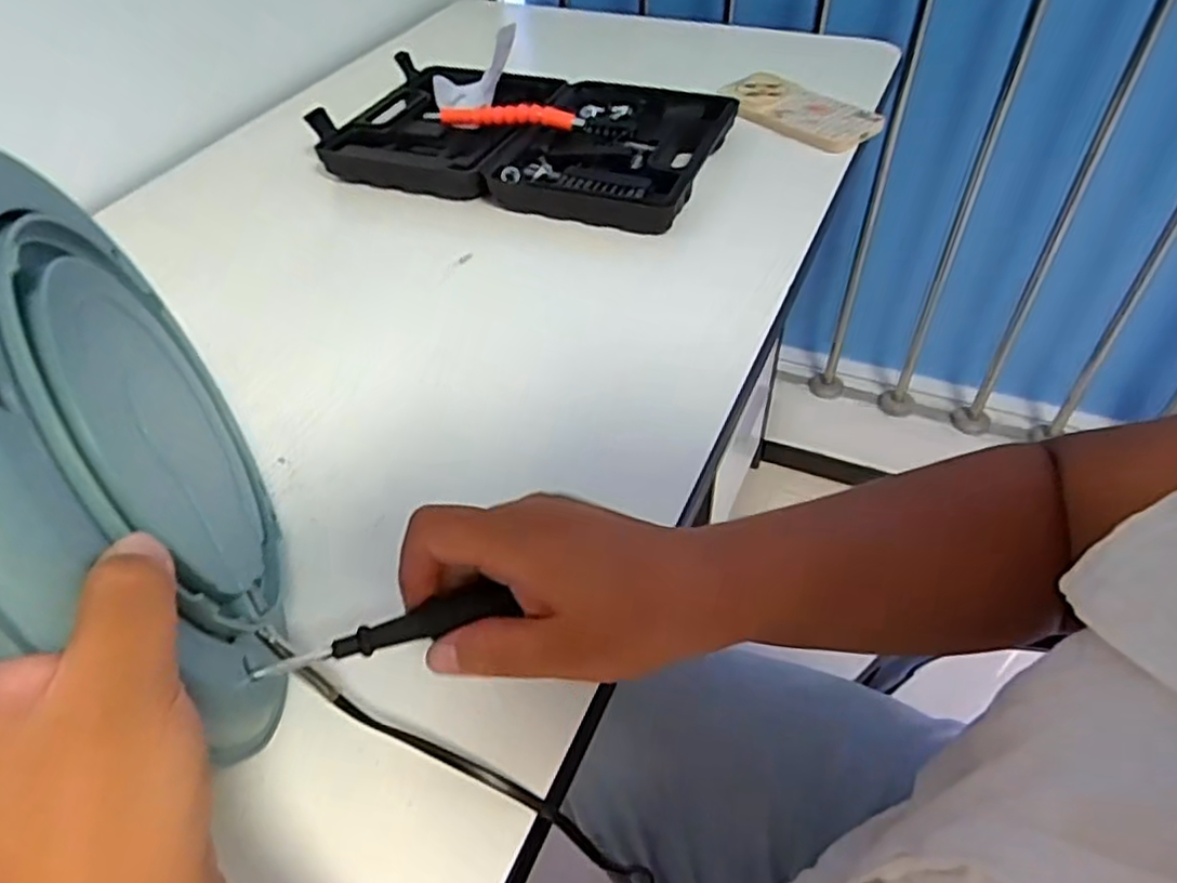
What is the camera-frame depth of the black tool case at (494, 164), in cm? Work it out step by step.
Edge pixels: (308, 112), (704, 164)
Physical size parallel to the image plane: about 37.3 cm
Size in the image = sqrt((704 - 308)^2 + (164 - 112)^2) = 399 px
Focal length: about 750 px
Depth = focal length * physical size / size in the image = 750 * 37.3 / 399 = 70.1 cm
